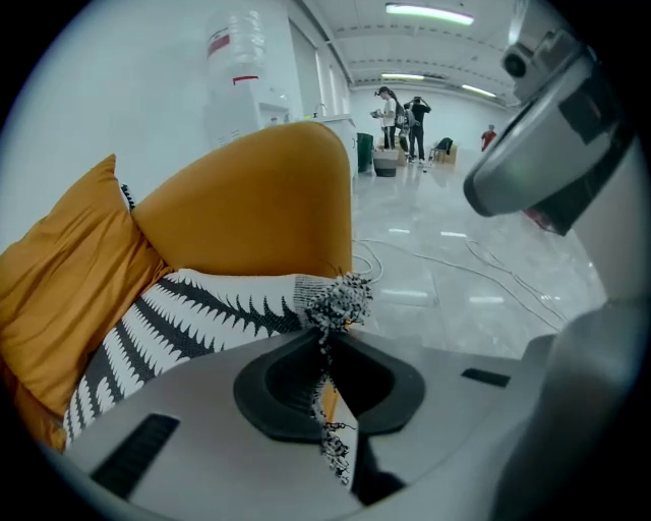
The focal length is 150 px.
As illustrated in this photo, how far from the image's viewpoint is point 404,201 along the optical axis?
1.27m

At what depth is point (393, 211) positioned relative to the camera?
1150 mm

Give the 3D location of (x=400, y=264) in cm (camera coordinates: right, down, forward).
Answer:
(37.3, 3.9, 72.0)

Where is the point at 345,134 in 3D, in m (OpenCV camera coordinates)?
(0.193, -1.153, 1.234)

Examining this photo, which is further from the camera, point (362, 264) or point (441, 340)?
point (362, 264)

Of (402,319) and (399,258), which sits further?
(399,258)

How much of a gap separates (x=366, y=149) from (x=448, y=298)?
258.8cm

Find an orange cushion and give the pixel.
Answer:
(61, 286)

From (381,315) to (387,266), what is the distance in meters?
0.27

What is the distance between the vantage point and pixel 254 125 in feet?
1.42

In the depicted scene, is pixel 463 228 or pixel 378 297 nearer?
pixel 378 297

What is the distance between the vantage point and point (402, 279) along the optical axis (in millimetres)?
648

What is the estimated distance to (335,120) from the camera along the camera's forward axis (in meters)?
1.14

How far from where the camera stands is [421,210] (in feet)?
3.69

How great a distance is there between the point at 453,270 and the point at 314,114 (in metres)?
2.12

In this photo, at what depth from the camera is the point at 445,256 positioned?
0.71m

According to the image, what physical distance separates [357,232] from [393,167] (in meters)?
1.62

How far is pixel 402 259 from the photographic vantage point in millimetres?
740
